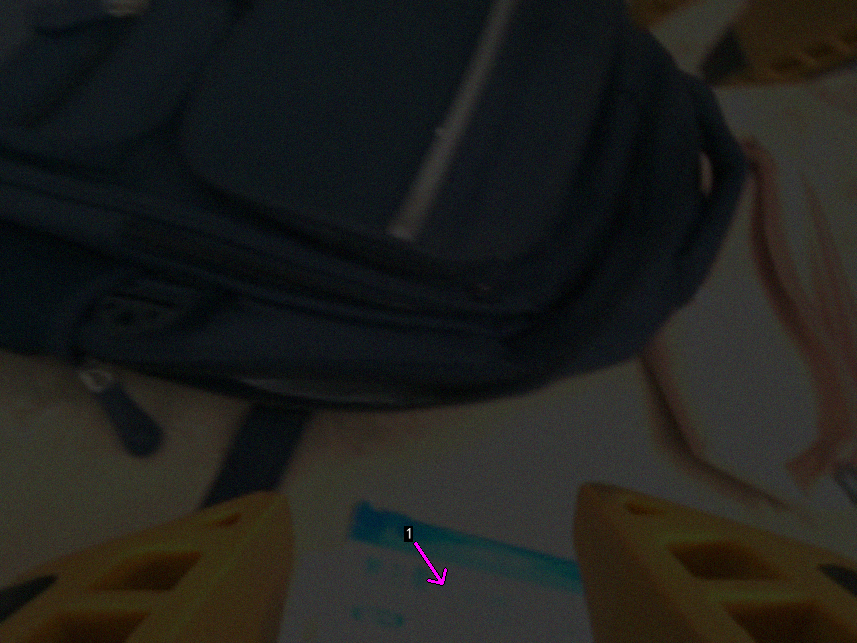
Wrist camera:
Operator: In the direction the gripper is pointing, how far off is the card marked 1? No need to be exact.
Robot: 6 centimeters in the pointing direction.
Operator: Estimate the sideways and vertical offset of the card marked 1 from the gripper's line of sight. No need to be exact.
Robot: The offset is 1 centimeter to the right and 10 centimeters down.
